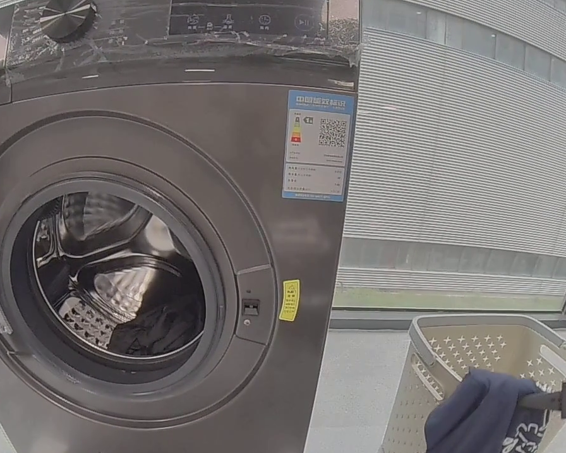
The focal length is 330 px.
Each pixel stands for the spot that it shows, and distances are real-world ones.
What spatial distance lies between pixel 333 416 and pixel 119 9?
92.1 centimetres

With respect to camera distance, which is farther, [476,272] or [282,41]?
[476,272]

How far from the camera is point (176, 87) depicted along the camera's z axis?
0.314m

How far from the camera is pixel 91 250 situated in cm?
65.2

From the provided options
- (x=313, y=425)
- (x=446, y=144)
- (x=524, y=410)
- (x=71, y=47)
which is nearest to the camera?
(x=71, y=47)

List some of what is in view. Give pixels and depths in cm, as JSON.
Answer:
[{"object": "drum", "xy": [110, 280], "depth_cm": 67.7}]

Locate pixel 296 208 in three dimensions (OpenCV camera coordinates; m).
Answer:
(0.014, -0.019, 0.356)

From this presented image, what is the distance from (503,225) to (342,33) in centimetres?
130.5

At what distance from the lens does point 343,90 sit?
32.9 cm

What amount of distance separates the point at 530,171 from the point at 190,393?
1.502 m

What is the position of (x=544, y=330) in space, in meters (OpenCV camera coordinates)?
(0.618, 0.210, 0.627)

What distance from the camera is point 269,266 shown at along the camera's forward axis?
374 millimetres

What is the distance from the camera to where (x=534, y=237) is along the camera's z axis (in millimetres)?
1298

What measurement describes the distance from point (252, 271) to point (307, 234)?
0.077m

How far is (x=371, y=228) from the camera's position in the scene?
1217 mm

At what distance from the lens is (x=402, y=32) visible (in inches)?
41.41

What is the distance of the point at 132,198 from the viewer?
342 mm

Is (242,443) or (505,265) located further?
(505,265)
